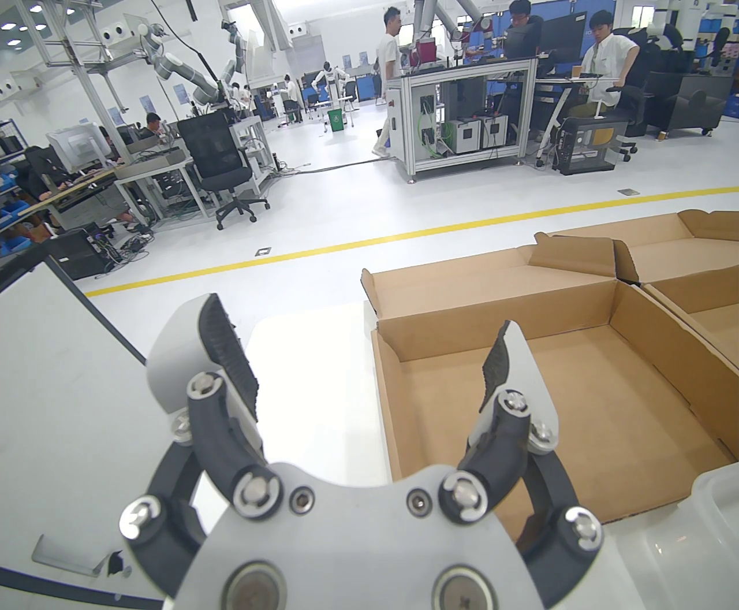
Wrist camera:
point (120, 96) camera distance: 135 in.
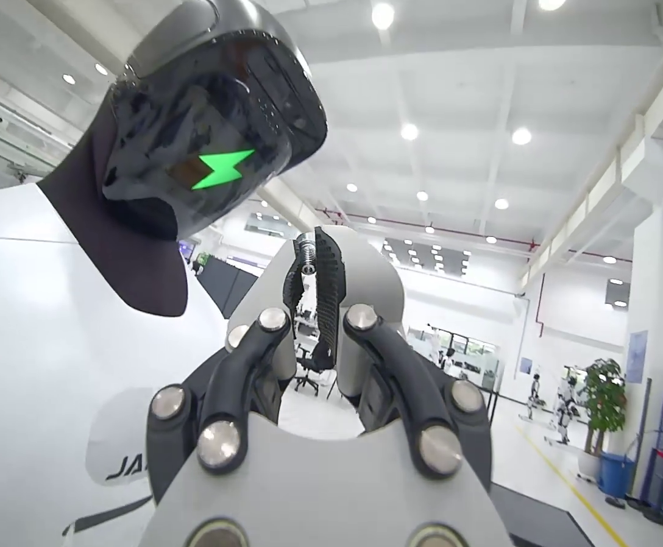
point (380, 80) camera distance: 141 in.
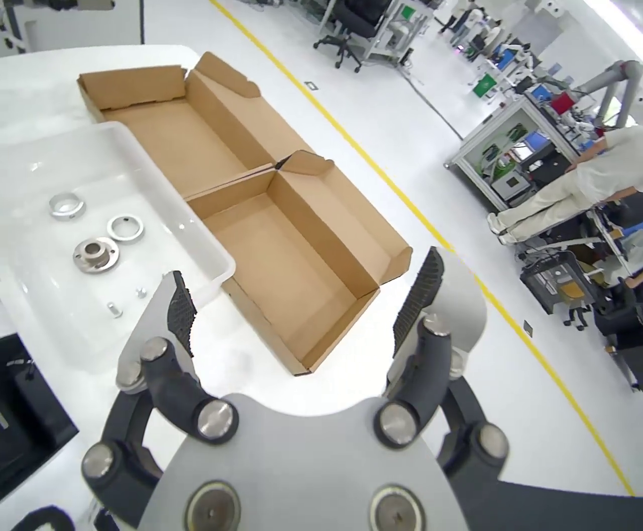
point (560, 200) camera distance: 81 in.
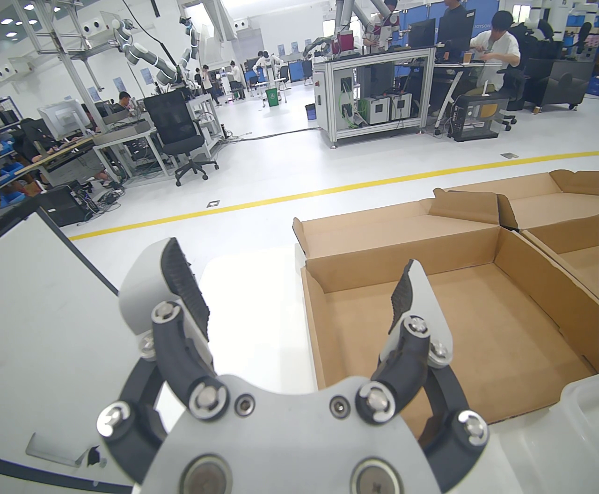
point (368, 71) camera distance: 109 in.
